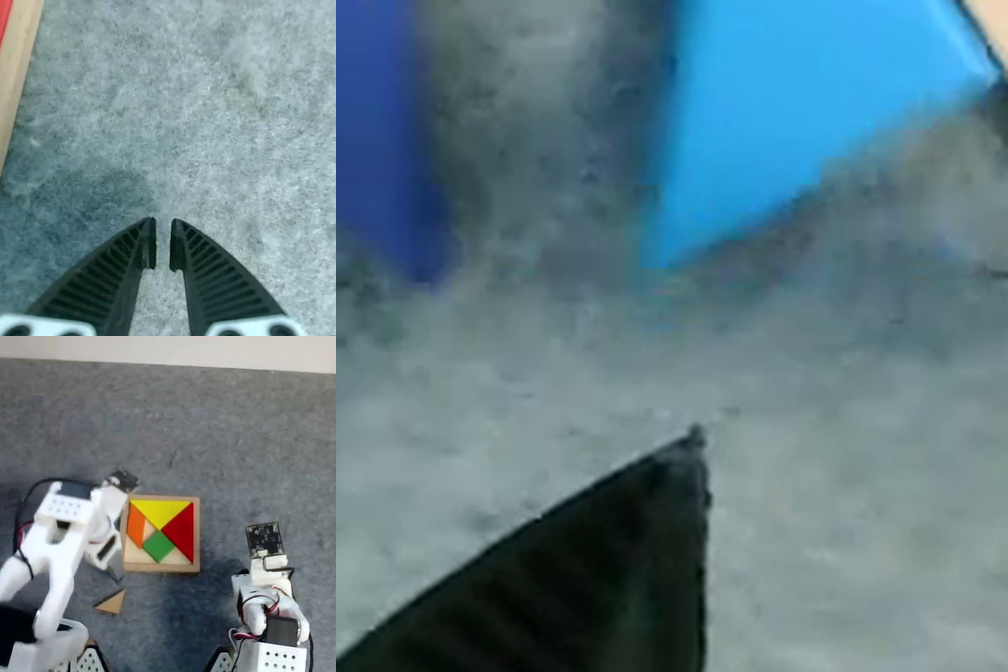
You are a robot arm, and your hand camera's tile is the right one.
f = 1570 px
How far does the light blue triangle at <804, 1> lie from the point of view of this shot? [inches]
about 4.6 inches
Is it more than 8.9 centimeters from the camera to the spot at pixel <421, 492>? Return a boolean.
true
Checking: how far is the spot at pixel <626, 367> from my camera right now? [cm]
about 14.8 centimeters
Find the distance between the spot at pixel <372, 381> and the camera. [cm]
about 15.1 centimeters
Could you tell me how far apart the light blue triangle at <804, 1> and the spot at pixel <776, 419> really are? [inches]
about 1.8 inches
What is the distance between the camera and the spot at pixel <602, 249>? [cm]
about 14.1 centimeters
